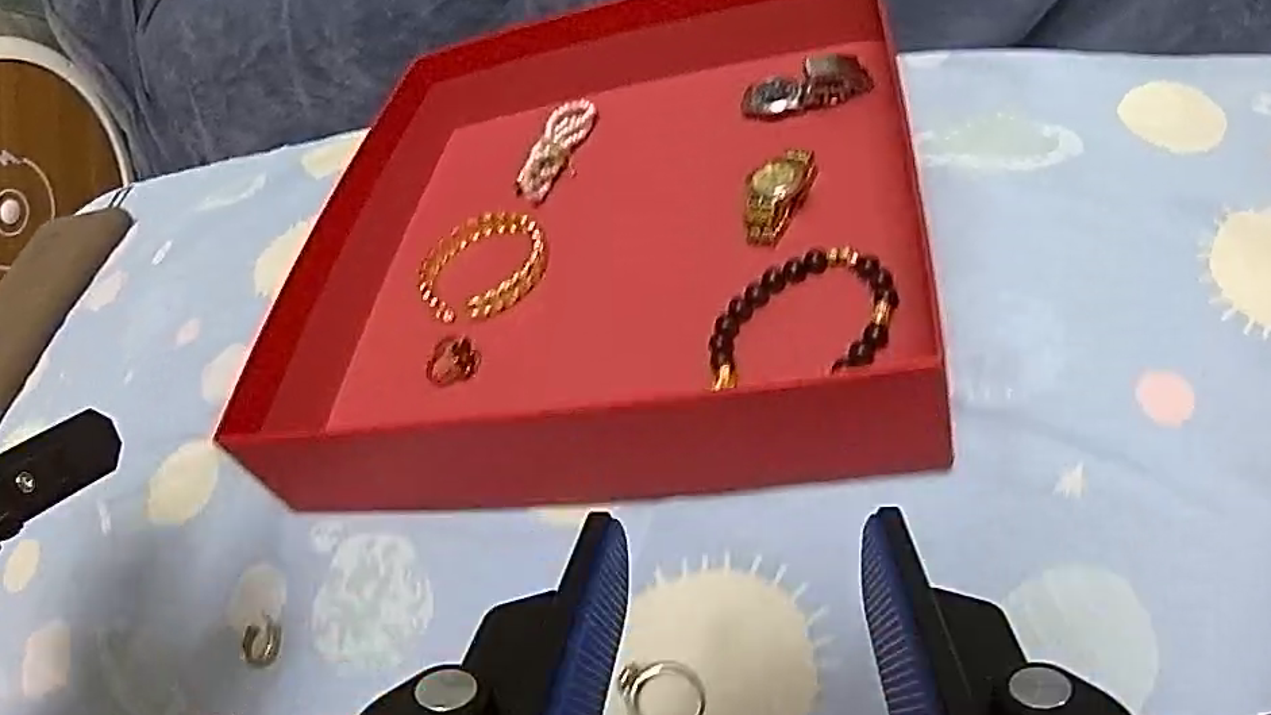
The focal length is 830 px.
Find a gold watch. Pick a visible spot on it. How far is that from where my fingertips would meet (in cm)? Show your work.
Where the fingertips would meet: at (747, 543), depth ~ 12.9 cm
Gold watch: at (781, 183), depth ~ 30.9 cm
Ahead = object depth - fingertip depth = 30.9 - 12.9 = 18.0 cm
Right of the fingertips ~ 1.4 cm
Down from the fingertips ~ -8.5 cm
Straight-line distance = sqrt(ahead**2 + right**2 + down**2) = sqrt(18.0**2 + 1.4**2 + (-8.5)**2) = 20.0 cm
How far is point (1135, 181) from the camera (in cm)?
28.7
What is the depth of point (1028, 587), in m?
0.202
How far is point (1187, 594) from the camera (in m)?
0.187
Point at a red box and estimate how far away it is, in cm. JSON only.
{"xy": [458, 116], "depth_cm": 42.2}
